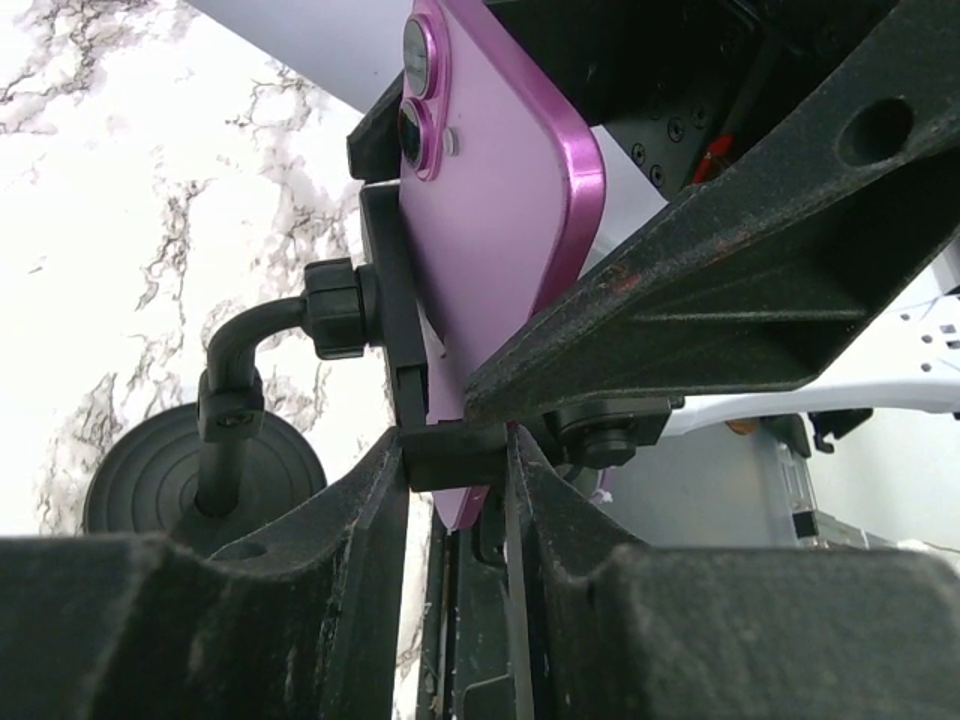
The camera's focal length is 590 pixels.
Is the separation between the phone at x=501, y=165 and the tool tip below 5 cm?
no
